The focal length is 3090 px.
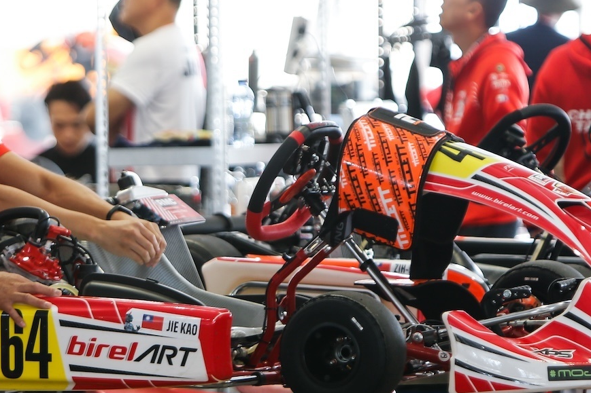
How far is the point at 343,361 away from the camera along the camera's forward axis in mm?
6452

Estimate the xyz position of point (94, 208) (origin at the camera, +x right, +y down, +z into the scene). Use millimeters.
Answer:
(-511, 31, 7841)

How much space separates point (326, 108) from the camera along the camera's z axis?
14900mm

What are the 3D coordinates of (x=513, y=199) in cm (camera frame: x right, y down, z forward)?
(49, 1, 693)

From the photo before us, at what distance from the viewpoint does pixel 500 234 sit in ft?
37.4

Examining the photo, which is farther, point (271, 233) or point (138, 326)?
point (271, 233)

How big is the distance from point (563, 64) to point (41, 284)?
16.5 ft

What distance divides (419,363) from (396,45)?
26.2ft

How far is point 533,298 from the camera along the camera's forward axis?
24.8 ft

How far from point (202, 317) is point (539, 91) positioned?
5.26 metres

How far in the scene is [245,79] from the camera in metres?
16.0

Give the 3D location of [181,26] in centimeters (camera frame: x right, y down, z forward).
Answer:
(-47, -71, 1292)

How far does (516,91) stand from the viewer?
1102cm

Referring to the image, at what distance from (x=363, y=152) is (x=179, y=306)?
2.70 ft

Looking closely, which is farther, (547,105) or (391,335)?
(547,105)

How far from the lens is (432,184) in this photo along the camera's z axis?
698 cm

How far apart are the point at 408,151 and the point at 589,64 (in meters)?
4.30

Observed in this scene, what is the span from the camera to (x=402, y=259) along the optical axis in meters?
9.25

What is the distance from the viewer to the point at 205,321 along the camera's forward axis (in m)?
6.43

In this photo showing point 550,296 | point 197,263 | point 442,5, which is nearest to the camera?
point 550,296

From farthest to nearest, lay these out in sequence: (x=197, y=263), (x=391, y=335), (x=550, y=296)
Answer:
(x=197, y=263) > (x=550, y=296) > (x=391, y=335)

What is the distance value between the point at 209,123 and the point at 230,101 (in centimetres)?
139
